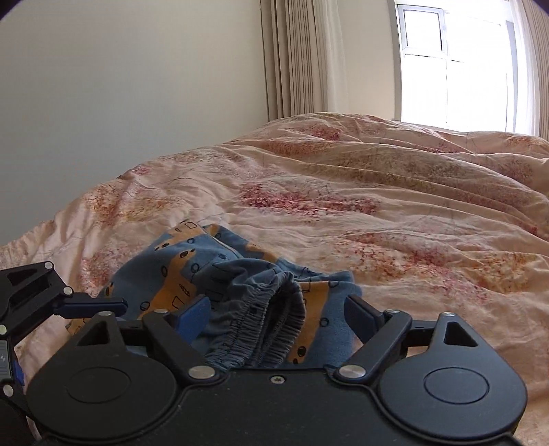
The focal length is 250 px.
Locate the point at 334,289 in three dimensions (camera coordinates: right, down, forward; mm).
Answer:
(45, 42, 198)

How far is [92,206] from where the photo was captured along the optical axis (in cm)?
41.7

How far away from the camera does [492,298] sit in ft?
0.563

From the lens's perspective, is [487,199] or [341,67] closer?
[487,199]

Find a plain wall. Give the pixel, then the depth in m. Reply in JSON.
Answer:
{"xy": [120, 85], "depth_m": 1.126}

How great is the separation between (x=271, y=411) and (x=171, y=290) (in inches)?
7.19

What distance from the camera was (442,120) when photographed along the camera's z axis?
225.6 centimetres

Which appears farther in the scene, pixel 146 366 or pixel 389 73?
pixel 389 73

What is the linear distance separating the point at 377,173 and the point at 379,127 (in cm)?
51.4

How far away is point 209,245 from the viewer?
0.239 meters

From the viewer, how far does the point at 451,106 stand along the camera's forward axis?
2134 mm

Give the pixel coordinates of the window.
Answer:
[452, 61]

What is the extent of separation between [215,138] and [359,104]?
1.389 m

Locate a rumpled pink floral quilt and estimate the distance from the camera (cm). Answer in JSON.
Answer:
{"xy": [343, 191], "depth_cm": 43.9}

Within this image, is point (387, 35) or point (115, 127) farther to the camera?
point (387, 35)

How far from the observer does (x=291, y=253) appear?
287 mm

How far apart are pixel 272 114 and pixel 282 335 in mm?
2694

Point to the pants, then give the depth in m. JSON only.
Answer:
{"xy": [178, 268], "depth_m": 0.209}

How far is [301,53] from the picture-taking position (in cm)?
201.0

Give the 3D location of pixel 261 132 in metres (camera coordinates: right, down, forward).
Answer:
(-0.065, -0.434, 1.016)

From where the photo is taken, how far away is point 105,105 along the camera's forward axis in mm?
1095
